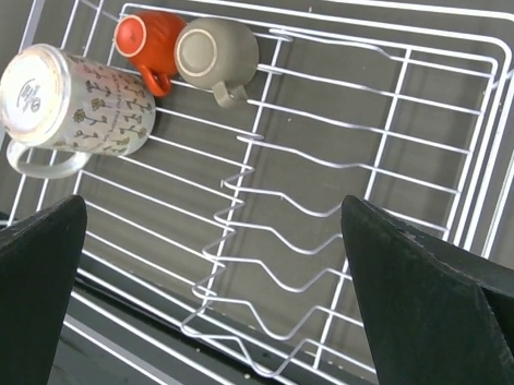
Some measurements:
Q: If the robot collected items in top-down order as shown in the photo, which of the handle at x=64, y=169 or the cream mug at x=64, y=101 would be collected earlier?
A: the cream mug
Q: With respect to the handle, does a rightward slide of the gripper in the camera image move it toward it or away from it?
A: away from it
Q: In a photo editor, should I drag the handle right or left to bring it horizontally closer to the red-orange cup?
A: right
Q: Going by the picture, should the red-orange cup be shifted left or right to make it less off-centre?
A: right
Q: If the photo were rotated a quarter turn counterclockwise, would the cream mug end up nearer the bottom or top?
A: bottom
